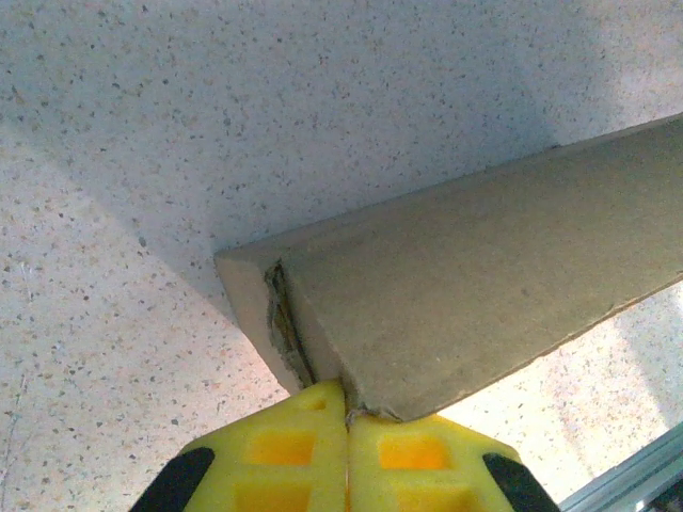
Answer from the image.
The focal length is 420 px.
Tell me how far into the scene point (285, 147) sits, measured from the camera. Give it in inches. Digits only.
=> 10.2
Could you estimate how far point (232, 219) is from the camera? Give it in inches. Digits only.
=> 9.8
Work out how far point (136, 173) is from the camera's viewpoint. Give it in inches. Digits only.
=> 9.0
Need depth of point (105, 141) from the camera. Give it in inches. Digits only.
=> 8.8
what is distance between point (380, 450) and point (106, 172)
Give it in inches. Digits only.
=> 8.6
What distance is point (106, 172) from the camera at? Give it in inches. Digits only.
=> 8.8
